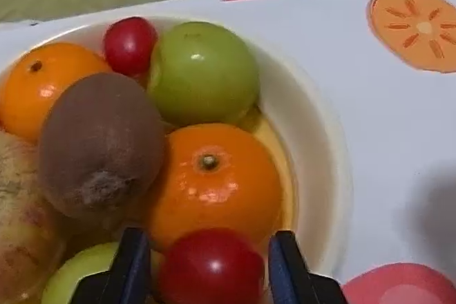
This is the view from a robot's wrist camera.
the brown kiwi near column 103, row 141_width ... 4.9cm.
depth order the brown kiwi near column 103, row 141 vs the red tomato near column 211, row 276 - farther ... The brown kiwi.
